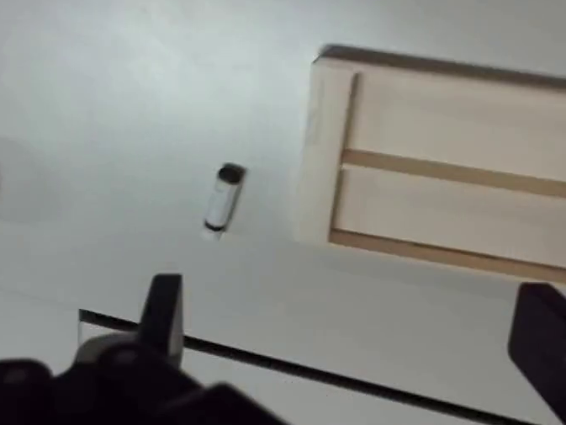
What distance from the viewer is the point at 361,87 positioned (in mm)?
553

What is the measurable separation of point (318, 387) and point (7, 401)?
0.680 m

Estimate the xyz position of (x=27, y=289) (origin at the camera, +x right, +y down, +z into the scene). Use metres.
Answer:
(-0.316, 0.094, 0.738)

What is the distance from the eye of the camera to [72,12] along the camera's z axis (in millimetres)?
561

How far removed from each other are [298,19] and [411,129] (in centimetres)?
13.9

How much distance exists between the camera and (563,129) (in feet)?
1.807

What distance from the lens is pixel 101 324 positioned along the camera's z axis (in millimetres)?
748

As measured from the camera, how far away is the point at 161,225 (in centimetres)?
66.3

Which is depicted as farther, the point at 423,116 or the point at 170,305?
the point at 423,116

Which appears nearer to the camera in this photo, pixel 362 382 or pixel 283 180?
pixel 283 180

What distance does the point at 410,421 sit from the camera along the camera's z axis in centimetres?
75.0

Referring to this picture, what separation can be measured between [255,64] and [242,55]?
0.045 ft

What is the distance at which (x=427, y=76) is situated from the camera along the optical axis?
538mm

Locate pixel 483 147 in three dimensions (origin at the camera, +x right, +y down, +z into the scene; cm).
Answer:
(17.7, -5.7, 56.7)

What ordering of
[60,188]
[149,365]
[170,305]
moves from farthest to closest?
[60,188]
[170,305]
[149,365]

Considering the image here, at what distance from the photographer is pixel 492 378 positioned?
2.292 feet

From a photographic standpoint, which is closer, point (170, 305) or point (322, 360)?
point (170, 305)

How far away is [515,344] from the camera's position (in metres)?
0.165

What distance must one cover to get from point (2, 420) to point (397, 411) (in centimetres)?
70.9

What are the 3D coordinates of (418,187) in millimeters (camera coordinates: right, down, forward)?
(126, -23, 592)

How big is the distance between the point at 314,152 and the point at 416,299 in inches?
8.03

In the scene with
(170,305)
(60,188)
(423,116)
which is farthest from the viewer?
(60,188)

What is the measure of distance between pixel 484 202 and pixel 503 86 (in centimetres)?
11.1
